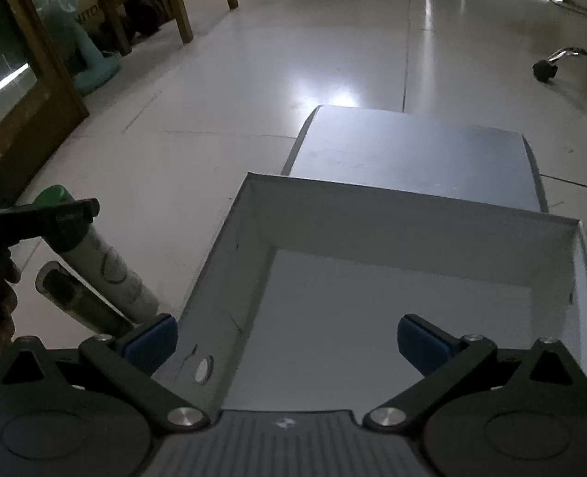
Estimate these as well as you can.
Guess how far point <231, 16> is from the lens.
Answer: 110cm.
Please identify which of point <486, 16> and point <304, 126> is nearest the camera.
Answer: Point <304, 126>.
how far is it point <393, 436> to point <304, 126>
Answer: 57cm.
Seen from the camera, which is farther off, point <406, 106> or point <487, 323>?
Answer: Point <406, 106>.
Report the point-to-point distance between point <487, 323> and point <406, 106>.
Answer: 42cm.
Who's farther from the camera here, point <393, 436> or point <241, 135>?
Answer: Point <241, 135>.
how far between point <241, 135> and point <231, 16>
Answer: 84cm.
